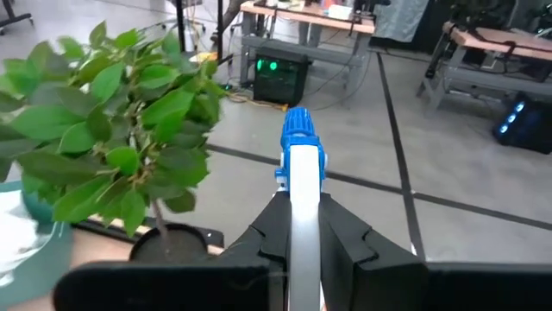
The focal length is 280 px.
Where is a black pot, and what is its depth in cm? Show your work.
Location: (186, 240)
Endpoints: (135, 243), (206, 243)
Size in the image = 206 - 135 = 71 px
Real size ≈ 11.5 cm
Depth = focal length · real size / size in the image = 280 · 11.5 / 71 = 45.4 cm
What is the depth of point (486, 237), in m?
1.86
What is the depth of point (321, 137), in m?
2.58
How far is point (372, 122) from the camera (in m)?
2.94
